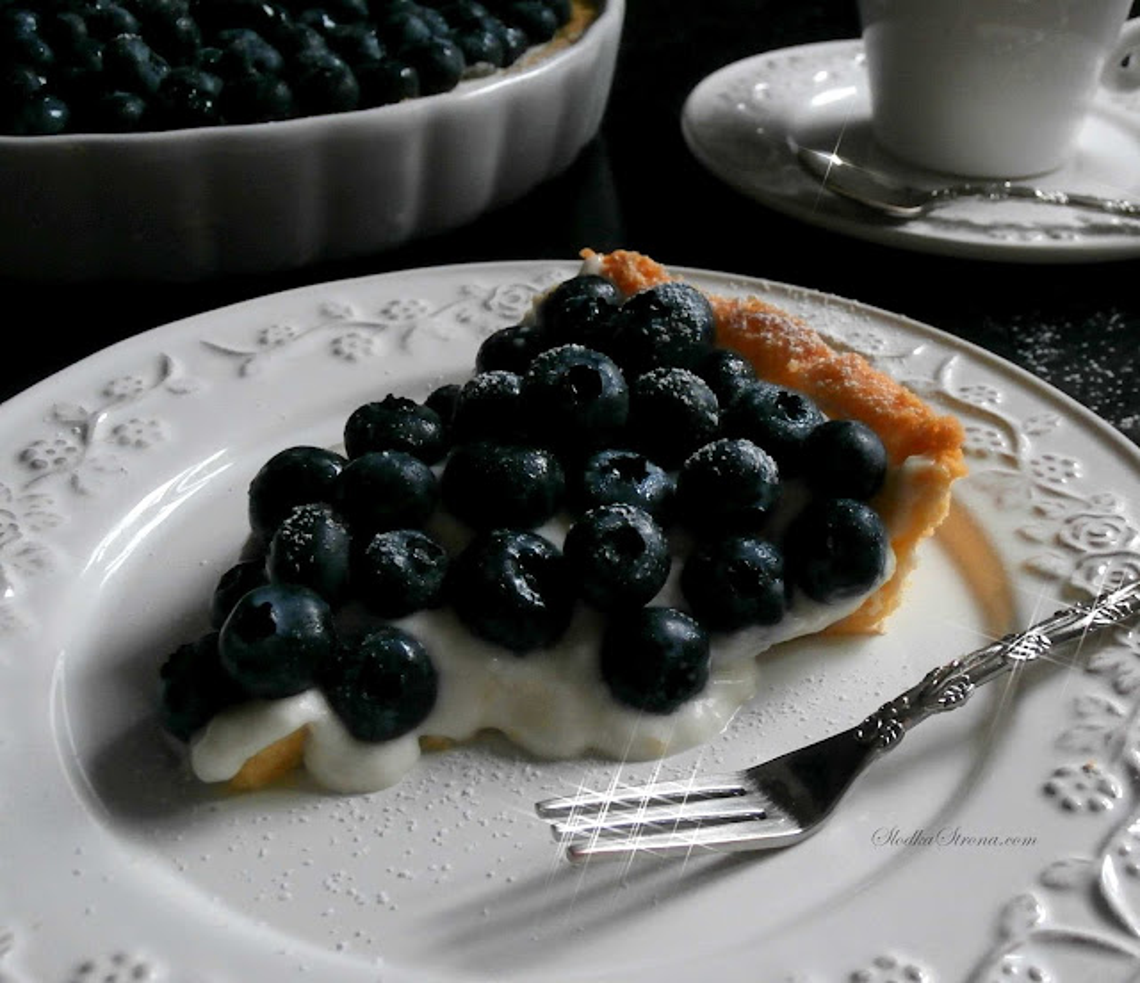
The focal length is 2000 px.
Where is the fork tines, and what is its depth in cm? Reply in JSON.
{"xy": [658, 818], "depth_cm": 26.2}
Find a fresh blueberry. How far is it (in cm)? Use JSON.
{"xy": [512, 590], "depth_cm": 27.4}
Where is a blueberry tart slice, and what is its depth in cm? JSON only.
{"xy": [565, 544], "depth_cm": 28.4}
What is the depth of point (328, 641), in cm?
27.1
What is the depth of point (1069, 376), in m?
0.380
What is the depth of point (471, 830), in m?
0.266
